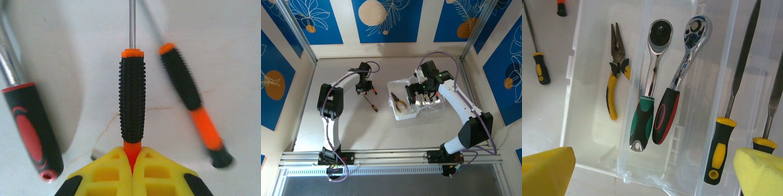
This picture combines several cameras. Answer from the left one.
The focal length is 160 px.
the red-and-black handle located at (32, 130) major axis length: 2.5 inches
camera-to-red-and-black handle located at (32, 130) distance: 3.8 inches
the held screwdriver located at (132, 98) observed depth: 3.2 inches
